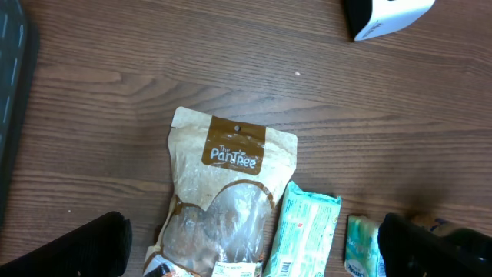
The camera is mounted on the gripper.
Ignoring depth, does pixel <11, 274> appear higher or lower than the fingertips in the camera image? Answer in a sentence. Pixel <11, 274> is lower in the camera image.
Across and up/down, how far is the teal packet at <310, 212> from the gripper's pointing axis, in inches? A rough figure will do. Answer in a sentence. In gripper coordinates, pointing the fingers straight at the teal packet at <310, 212> calls for a shift of 3 in right and 6 in down.
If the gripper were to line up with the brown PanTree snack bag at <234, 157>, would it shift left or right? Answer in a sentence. Relative to the end effector, the brown PanTree snack bag at <234, 157> falls on the left.
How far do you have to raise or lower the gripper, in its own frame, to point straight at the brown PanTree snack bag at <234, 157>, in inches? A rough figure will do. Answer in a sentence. The gripper's vertical error to the brown PanTree snack bag at <234, 157>, expressed in its own frame, is 3 in down.
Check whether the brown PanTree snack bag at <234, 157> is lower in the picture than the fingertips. No.
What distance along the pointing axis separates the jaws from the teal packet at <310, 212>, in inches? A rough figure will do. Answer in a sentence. The remaining forward travel before the fingers are even with the teal packet at <310, 212> is 6 in.
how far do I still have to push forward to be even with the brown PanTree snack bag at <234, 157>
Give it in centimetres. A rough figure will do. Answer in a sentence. The forward distance from the fingertips along the approach axis to the brown PanTree snack bag at <234, 157> is 18 cm.
